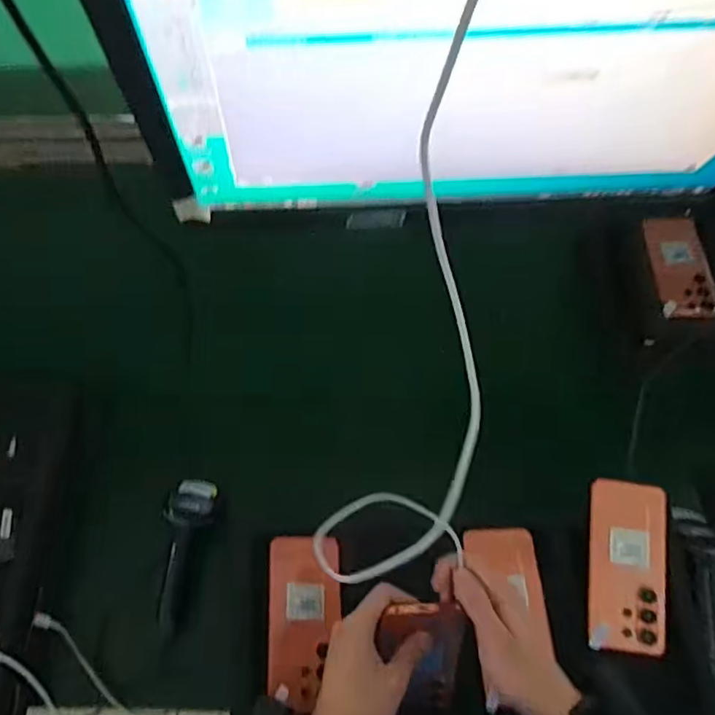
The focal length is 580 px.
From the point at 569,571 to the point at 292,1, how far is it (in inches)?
24.91

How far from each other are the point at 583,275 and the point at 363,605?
1.912 ft

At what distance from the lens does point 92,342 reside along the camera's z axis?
75.5 cm

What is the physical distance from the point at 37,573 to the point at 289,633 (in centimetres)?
30.2

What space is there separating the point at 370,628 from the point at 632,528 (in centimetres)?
32.7

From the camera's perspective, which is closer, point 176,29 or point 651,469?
point 176,29

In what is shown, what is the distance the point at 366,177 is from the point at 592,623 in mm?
541

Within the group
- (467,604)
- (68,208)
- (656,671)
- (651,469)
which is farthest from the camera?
(651,469)

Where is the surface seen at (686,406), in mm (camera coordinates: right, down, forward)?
(422, 62, 821)

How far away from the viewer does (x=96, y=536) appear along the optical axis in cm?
72.9

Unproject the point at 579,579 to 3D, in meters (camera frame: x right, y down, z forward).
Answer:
(0.230, 0.236, 0.663)

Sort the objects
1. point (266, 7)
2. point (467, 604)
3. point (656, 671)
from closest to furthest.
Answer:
point (266, 7)
point (467, 604)
point (656, 671)

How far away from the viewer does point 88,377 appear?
2.464 feet

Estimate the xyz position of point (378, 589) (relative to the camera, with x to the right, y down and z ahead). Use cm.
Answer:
(1.4, 20.7, 53.0)

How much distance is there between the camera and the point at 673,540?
693mm

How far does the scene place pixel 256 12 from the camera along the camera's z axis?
0.222m

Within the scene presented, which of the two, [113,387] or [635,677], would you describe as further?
[113,387]

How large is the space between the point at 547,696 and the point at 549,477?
10.98 inches

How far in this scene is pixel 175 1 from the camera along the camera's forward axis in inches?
8.31

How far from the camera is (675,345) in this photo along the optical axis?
843 mm

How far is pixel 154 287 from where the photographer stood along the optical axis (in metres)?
0.783

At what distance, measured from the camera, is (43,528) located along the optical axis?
66.5 centimetres

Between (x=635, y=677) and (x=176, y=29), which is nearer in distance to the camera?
(x=176, y=29)
